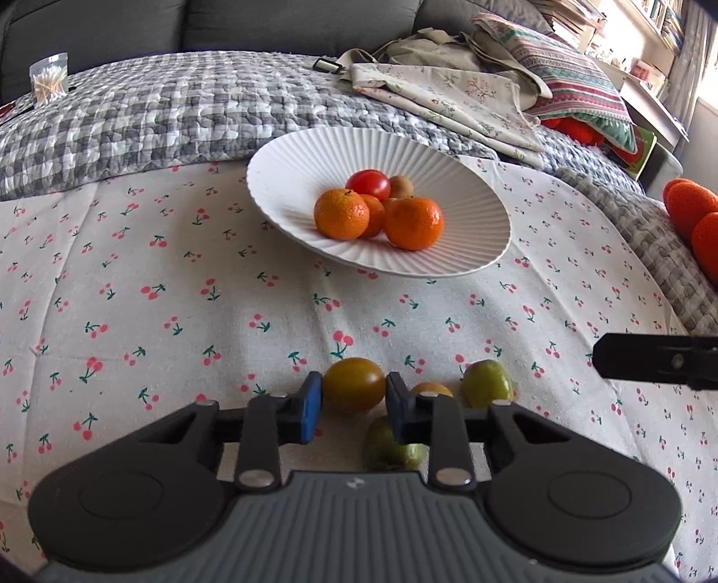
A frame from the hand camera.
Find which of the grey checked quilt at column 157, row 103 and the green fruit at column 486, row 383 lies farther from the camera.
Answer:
The grey checked quilt sits farther back.
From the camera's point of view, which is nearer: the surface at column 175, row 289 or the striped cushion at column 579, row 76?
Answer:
the surface at column 175, row 289
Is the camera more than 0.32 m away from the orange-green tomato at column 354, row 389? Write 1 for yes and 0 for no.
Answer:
0
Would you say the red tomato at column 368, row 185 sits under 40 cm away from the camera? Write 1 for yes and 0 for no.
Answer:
1
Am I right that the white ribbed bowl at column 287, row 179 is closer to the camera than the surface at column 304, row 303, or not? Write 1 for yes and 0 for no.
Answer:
0
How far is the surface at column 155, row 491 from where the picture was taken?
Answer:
I'd estimate 4.9 cm.
